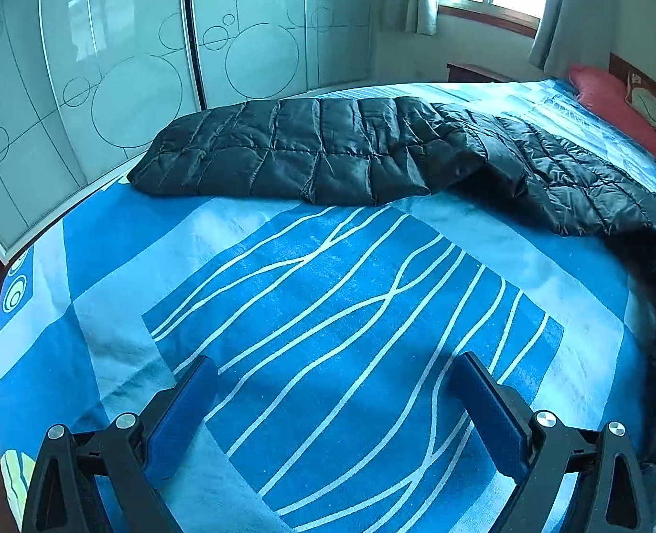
which farther the spot at (155, 213) or the spot at (169, 76) - the spot at (169, 76)
blue patterned bedspread position in the image - (343, 301)
